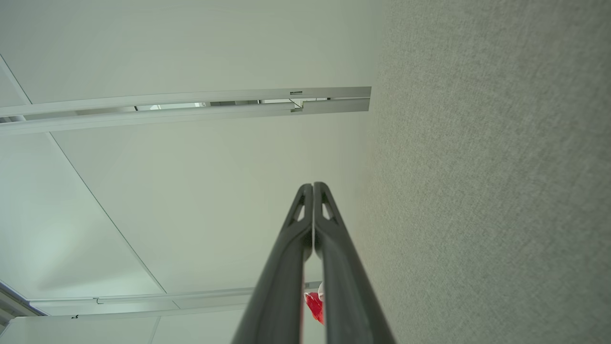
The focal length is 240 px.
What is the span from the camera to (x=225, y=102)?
698 millimetres

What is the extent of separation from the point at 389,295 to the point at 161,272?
1107 millimetres

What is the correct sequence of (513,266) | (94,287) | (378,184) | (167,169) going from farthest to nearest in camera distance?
(94,287)
(167,169)
(378,184)
(513,266)

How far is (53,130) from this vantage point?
0.630 metres

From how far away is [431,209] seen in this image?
0.222 meters

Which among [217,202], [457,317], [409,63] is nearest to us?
[457,317]

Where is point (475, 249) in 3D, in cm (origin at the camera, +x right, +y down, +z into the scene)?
(12.7, 5.8, 17.1)

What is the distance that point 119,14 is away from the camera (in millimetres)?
554

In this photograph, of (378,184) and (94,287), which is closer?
(378,184)

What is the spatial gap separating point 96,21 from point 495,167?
0.848 metres

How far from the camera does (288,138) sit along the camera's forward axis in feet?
2.476

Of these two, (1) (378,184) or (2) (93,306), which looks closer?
(1) (378,184)

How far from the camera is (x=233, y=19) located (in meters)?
0.575

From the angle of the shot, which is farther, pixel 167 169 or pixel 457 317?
pixel 167 169

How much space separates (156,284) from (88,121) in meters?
0.818

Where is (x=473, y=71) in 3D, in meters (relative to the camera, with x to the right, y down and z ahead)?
(0.122, -0.072, 0.166)

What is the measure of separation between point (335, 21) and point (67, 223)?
3.779 ft

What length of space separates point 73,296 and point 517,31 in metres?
1.768

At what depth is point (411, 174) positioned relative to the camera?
25.9 centimetres

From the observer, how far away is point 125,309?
118.2 cm

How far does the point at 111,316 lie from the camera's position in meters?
1.185

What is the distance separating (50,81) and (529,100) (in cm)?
100.3

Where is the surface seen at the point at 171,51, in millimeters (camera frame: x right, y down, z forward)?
(-352, -315, 609)
